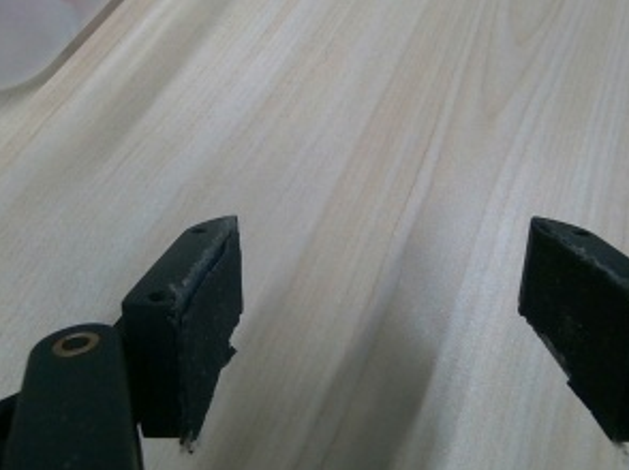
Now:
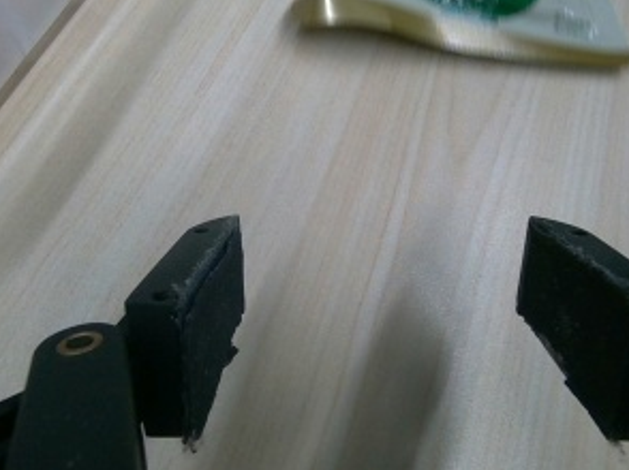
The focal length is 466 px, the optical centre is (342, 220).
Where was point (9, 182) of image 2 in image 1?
[99, 92]
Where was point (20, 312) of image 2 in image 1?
[102, 198]
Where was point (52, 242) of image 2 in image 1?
[132, 144]
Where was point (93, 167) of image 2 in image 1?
[170, 88]
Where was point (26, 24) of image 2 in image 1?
out of view
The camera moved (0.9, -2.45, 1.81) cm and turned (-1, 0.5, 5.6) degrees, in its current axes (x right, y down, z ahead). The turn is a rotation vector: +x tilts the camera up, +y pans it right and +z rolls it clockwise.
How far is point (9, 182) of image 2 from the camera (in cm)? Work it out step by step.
In image 1: (99, 92)
Lens distortion: small
Without the rotation = (99, 92) rotated by (1, -0.5, -5.6) degrees = (81, 107)
Disparity in y = 107 - 182 = -75 px
Pixels from centre = 107 - 220 = -113 px
Depth = (focal length * move down - pixels from centre * move ahead) / disparity = (466 * (-2.45) - (-113) * 1.81) / (-75) = (-1141.7 - (-204.53)) / (-75) = -937.17 / (-75) = 12.5 cm
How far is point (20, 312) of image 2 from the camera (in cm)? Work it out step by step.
In image 1: (102, 198)
Lens distortion: small
Without the rotation = (102, 198) rotated by (1, -0.5, -5.6) degrees = (95, 214)
Disparity in y = 214 - 312 = -98 px
Pixels from centre = 214 - 220 = -6 px
Depth = (focal length * move down - pixels from centre * move ahead) / disparity = (466 * (-2.45) - (-6) * 1.81) / (-98) = (-1141.7 - (-10.86)) / (-98) = -1130.84 / (-98) = 11.5 cm
